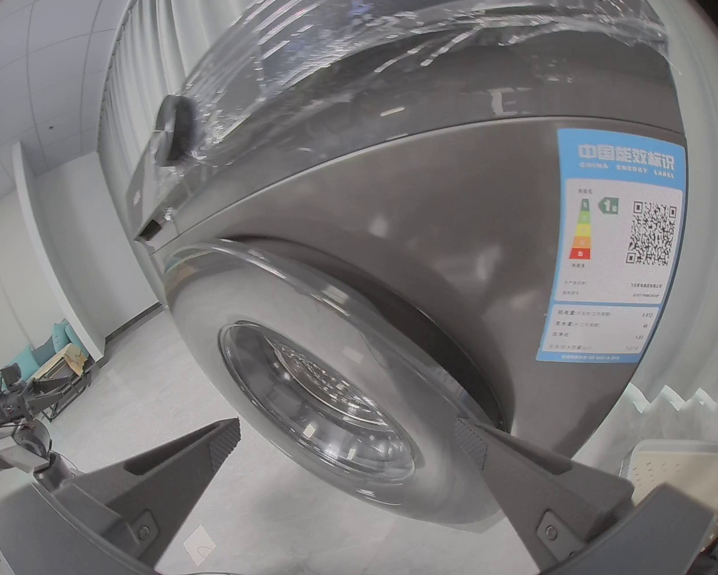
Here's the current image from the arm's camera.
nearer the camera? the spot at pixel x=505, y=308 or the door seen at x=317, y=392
The spot at pixel x=505, y=308.

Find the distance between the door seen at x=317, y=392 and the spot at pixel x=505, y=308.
39.0 centimetres.

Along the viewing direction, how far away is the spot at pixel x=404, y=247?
11.3 centimetres.

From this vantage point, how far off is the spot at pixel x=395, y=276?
12.4 centimetres.

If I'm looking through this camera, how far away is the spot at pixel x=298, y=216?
13.2 centimetres.

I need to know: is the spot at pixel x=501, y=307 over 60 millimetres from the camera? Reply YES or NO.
YES.

